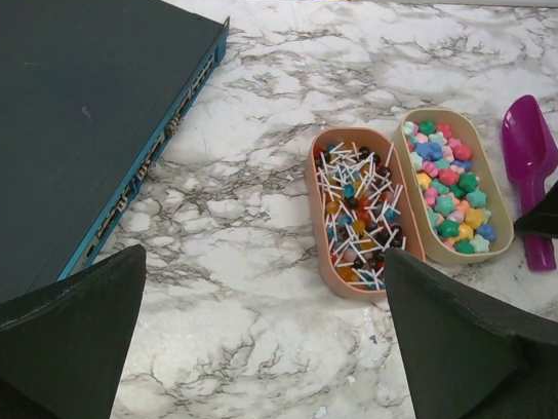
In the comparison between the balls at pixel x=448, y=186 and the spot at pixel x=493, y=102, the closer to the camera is the balls at pixel x=448, y=186.
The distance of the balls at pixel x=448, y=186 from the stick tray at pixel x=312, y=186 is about 0.170 m.
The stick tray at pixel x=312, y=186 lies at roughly 0.438 m from the camera.
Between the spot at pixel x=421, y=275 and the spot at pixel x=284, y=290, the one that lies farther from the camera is the spot at pixel x=284, y=290.
